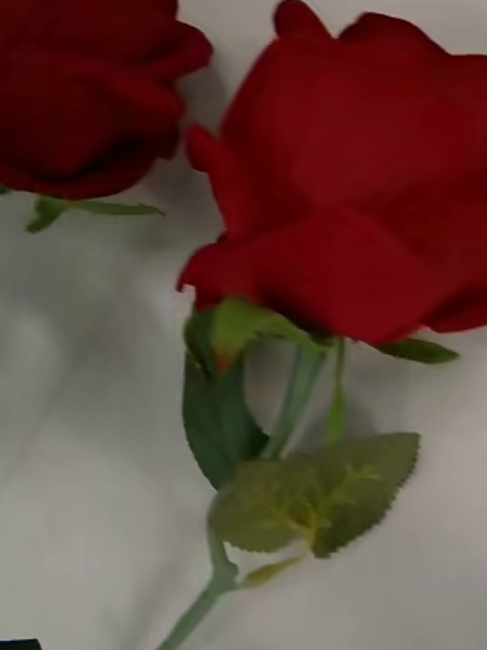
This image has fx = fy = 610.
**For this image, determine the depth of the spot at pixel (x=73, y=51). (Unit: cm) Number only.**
12.5

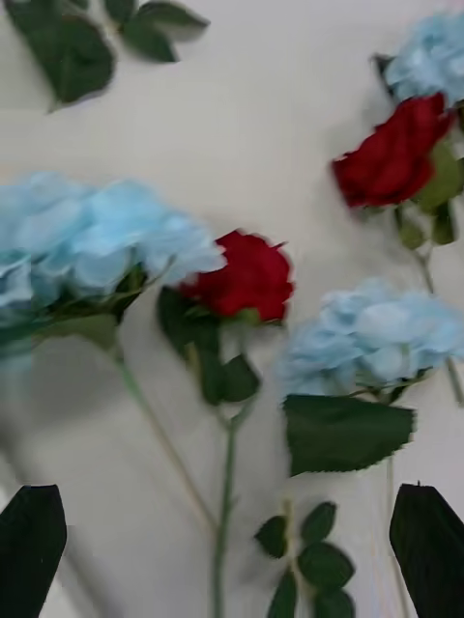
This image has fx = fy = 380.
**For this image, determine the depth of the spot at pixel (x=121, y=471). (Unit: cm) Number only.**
26.6

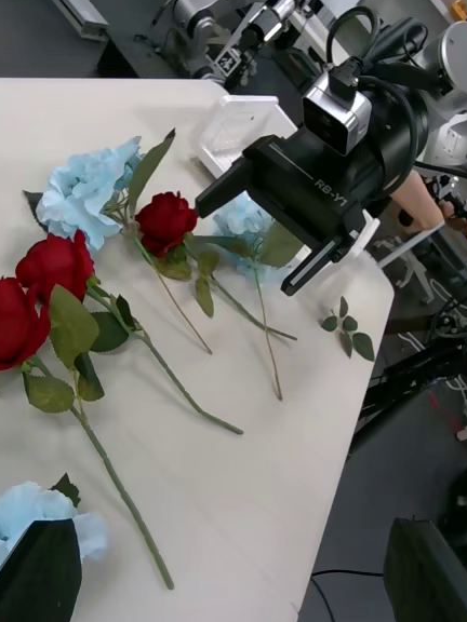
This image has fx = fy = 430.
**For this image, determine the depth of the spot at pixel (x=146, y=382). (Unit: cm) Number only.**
46.8

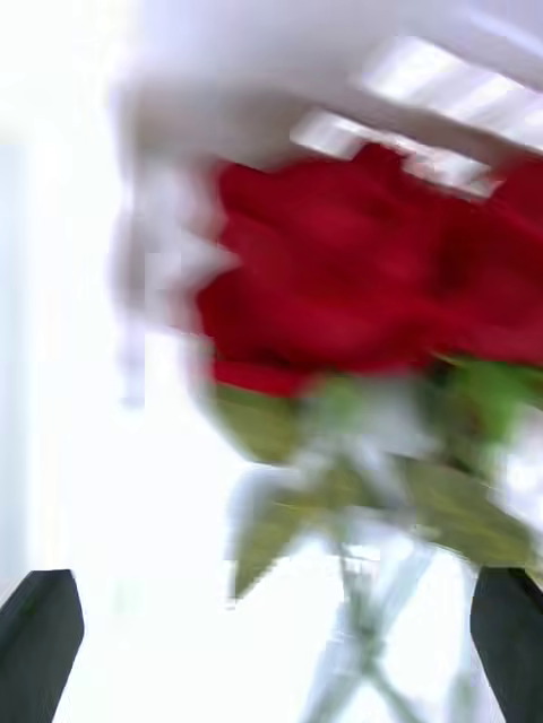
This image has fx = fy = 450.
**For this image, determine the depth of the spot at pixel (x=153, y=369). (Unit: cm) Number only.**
16.9

